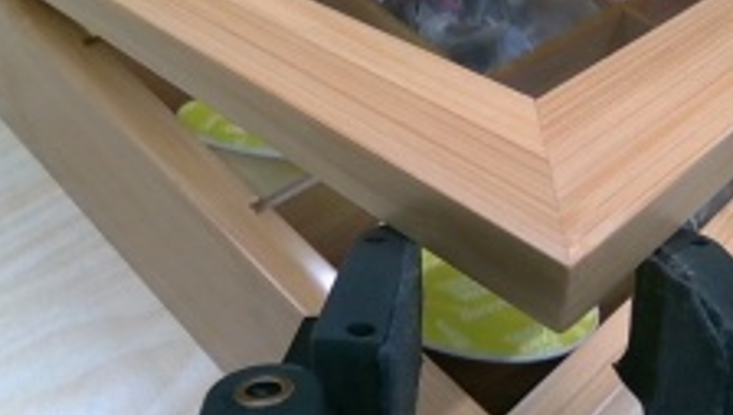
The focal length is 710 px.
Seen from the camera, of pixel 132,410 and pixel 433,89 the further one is pixel 132,410.
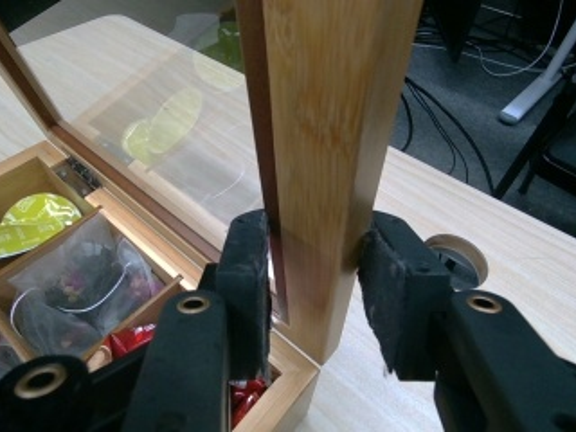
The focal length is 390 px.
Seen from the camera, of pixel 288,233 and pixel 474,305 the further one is pixel 288,233.
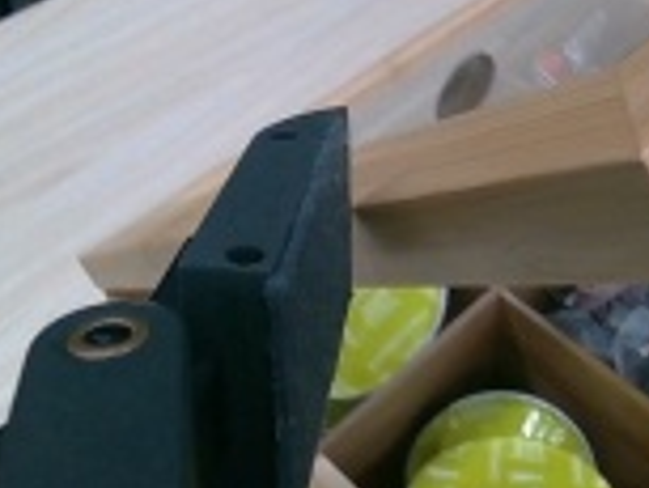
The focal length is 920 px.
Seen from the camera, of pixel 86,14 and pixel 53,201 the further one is pixel 86,14.
